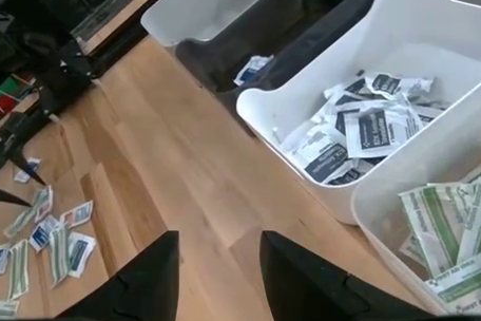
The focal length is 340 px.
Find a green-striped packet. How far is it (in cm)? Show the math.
Position in the image: (433, 202)
Edge pixels: (430, 185), (454, 264)
Apparent size = √((454 − 430)² + (264 − 185)²) = 83 px
True size ≈ 5.0 cm
Distance = focal length × true size / apparent size = 340 × 5.0 / 83 = 20.5 cm
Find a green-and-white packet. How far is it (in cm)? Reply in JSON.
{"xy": [458, 285], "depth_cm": 19.9}
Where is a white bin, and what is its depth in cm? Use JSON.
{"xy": [425, 35], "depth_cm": 31.1}
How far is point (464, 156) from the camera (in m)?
0.230
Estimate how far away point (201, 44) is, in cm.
40.7
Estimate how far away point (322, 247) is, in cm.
27.9
